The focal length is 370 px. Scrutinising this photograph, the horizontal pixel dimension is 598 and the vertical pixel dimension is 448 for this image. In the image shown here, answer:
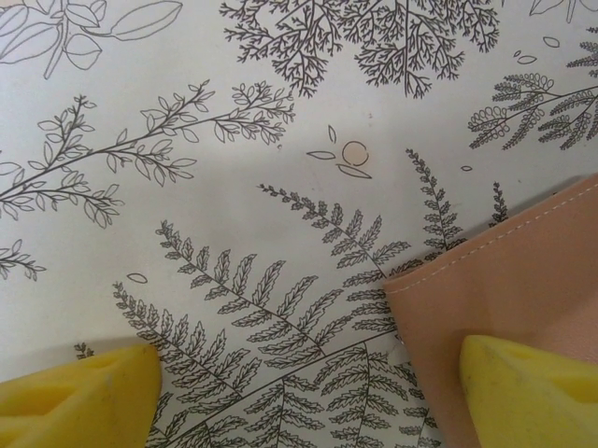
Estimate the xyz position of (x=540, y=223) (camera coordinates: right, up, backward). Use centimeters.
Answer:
(6.6, 0.0, -10.0)

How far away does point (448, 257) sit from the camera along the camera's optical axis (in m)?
0.097

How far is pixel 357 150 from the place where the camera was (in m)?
0.103

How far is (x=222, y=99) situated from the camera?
0.329 feet

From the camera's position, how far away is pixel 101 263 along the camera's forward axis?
0.312ft

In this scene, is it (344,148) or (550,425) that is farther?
(344,148)

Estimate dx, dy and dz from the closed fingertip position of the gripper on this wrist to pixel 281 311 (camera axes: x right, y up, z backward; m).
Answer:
(-0.007, 0.011, -0.006)

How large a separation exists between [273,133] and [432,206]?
0.164 ft

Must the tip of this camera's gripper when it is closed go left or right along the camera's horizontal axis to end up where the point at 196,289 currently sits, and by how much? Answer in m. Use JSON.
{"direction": "left", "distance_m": 0.030}

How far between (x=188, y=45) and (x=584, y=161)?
0.122 metres

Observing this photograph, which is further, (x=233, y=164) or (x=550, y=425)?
(x=233, y=164)

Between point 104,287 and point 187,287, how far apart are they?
21 millimetres

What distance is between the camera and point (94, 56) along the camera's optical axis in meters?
0.097

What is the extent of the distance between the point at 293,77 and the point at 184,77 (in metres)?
0.030

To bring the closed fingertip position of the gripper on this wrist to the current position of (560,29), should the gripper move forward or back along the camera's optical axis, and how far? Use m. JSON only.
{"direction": "forward", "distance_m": 0.018}

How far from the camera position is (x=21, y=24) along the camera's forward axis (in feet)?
0.314

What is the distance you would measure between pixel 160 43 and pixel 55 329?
0.266ft

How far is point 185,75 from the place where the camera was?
0.099 m

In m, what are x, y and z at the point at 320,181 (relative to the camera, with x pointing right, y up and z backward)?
(0.005, 0.012, -0.102)

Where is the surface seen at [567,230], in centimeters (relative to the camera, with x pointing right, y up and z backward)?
(7.4, -0.2, -10.1)

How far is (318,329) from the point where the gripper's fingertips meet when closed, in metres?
0.009

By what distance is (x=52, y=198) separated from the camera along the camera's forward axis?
0.095m

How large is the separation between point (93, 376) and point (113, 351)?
0.013 m

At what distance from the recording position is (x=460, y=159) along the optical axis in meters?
0.106

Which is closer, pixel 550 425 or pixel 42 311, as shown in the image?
pixel 550 425
